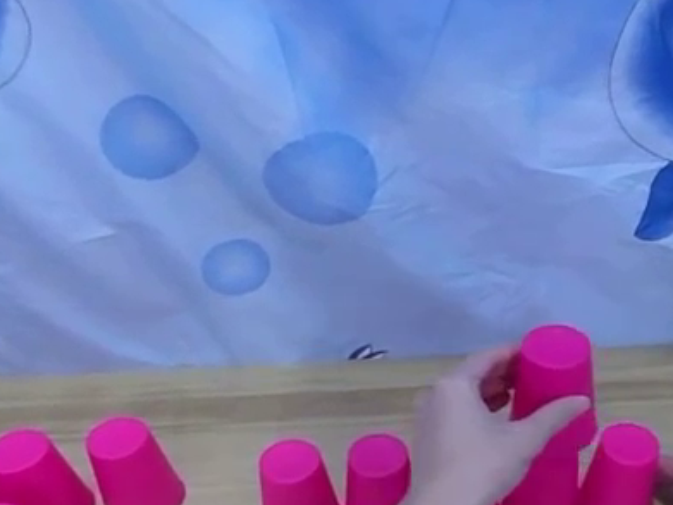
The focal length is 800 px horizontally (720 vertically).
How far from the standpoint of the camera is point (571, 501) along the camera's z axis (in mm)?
558

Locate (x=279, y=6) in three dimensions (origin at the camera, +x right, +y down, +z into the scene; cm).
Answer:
(-3.4, -17.5, 54.7)

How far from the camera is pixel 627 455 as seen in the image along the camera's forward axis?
21.39 inches

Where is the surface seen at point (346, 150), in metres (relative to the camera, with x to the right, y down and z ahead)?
(0.009, -0.084, 0.616)

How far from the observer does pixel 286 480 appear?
549 mm

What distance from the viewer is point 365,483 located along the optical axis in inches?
22.42

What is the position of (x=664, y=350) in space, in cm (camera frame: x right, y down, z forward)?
(32.9, 10.8, 76.2)

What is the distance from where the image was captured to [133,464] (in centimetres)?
60.4

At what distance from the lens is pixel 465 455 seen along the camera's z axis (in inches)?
16.53

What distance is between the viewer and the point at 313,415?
0.71 meters

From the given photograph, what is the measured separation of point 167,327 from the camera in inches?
29.74

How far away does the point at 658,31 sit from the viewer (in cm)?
52.6
